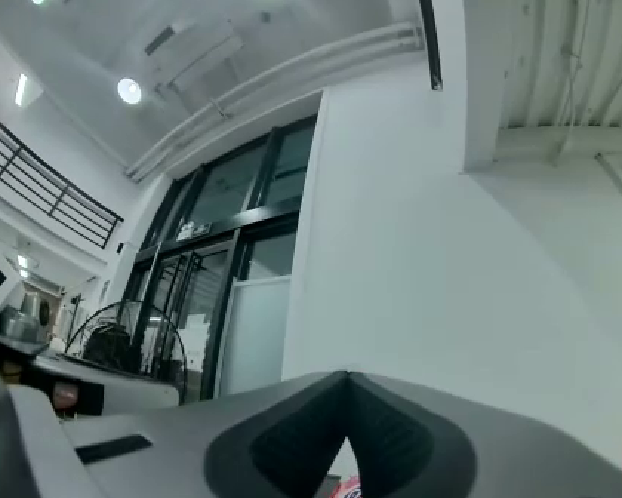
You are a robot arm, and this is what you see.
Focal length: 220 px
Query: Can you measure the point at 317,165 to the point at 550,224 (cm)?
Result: 172.0 centimetres
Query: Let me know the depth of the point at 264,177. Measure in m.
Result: 2.900 metres
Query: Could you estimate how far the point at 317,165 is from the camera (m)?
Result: 1.869 metres
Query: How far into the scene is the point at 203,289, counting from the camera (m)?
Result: 2.318 metres
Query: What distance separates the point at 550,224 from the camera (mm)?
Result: 781 millimetres
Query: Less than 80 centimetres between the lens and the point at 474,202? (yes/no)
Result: No
